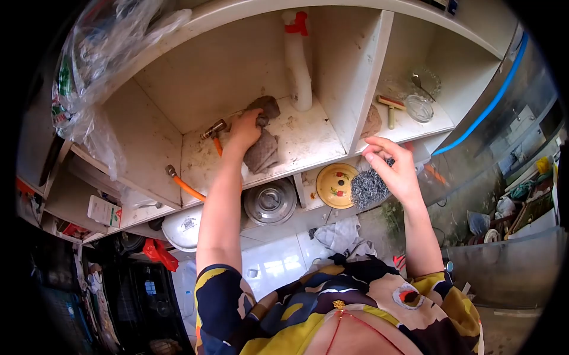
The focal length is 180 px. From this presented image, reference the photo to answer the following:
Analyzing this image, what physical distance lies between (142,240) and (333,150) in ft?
3.030

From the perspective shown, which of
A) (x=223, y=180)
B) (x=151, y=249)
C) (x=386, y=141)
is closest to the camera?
(x=386, y=141)

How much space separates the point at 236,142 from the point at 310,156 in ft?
0.593

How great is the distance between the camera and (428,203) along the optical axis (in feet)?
4.070

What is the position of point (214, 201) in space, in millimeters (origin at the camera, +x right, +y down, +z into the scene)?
(-146, 29, 311)

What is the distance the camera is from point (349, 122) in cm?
36.0

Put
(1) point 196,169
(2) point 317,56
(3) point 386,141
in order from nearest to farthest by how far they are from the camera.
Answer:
(3) point 386,141
(2) point 317,56
(1) point 196,169

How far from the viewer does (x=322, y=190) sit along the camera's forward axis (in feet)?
2.583

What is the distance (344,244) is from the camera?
1.193 meters

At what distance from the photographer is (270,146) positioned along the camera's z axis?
0.427 m

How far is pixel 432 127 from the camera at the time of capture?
1.446 ft

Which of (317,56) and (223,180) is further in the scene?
(317,56)

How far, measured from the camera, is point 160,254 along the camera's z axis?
1.972ft

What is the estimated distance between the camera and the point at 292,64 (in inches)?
14.53

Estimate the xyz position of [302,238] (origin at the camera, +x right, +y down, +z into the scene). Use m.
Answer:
(0.063, 0.415, 1.386)

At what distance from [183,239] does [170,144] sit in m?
0.317

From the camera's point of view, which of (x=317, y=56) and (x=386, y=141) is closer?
(x=386, y=141)

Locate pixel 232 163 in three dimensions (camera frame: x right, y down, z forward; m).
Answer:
(-0.124, -0.043, 0.347)

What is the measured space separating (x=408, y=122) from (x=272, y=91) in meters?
0.430

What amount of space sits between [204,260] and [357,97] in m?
0.382

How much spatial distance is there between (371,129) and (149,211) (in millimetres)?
691

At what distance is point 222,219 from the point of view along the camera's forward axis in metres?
0.304

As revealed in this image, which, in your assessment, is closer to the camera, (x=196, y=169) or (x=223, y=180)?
(x=223, y=180)
